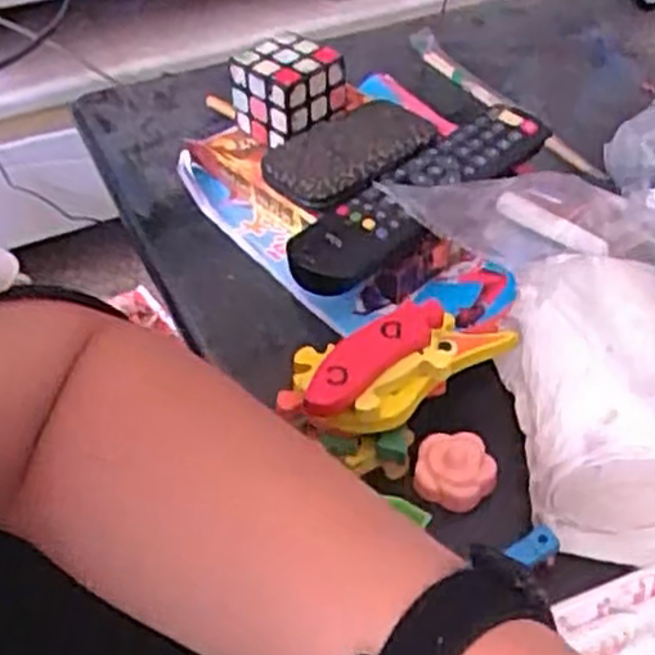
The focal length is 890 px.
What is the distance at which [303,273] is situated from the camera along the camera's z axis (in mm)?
464

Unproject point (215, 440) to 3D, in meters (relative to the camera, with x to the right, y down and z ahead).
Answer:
(-0.037, 0.038, 0.305)

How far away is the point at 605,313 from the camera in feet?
1.300

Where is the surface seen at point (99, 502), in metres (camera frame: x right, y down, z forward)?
(-0.075, 0.058, 0.306)

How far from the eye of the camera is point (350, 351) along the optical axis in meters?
0.397

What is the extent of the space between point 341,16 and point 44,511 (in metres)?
0.784

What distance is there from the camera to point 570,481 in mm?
364

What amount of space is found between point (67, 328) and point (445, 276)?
235 millimetres

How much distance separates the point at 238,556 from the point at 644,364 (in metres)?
0.195

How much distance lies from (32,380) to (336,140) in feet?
0.938

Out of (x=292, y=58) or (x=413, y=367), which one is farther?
(x=292, y=58)

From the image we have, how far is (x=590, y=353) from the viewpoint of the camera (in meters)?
0.386

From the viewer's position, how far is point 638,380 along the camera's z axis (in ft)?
1.222

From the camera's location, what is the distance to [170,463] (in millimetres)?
304

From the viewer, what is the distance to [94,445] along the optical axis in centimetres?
30.8

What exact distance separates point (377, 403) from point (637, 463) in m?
0.113

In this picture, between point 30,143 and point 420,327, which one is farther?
point 30,143

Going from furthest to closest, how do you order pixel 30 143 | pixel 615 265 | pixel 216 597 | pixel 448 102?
1. pixel 30 143
2. pixel 448 102
3. pixel 615 265
4. pixel 216 597

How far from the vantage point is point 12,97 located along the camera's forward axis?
2.838 ft

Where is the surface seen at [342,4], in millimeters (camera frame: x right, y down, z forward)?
(17, -351, 965)

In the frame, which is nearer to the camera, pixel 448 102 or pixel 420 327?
pixel 420 327

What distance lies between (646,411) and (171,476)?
19.5cm

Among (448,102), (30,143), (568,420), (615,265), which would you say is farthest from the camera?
(30,143)
